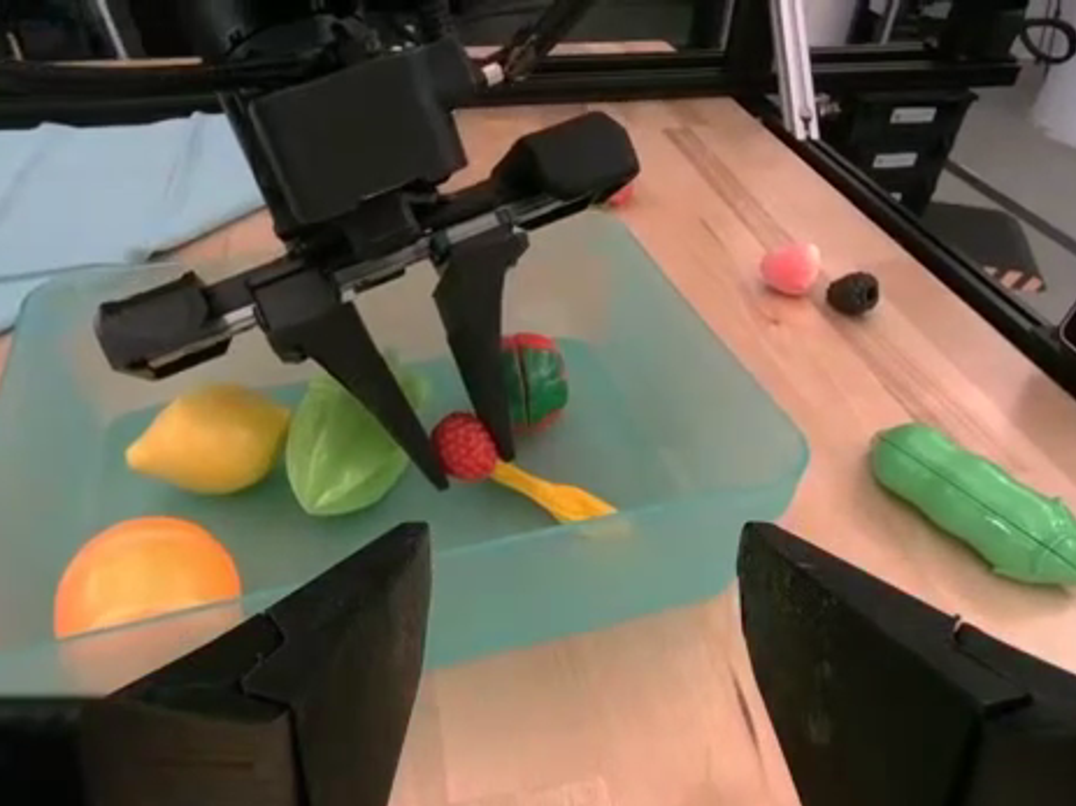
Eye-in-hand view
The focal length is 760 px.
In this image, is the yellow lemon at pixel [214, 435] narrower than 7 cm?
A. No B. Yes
B. Yes
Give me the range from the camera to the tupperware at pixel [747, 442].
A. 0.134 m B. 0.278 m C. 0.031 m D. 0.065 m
B. 0.278 m
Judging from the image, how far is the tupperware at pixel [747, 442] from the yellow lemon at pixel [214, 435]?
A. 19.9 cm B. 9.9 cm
A. 19.9 cm
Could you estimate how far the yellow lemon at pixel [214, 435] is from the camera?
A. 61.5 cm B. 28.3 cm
B. 28.3 cm
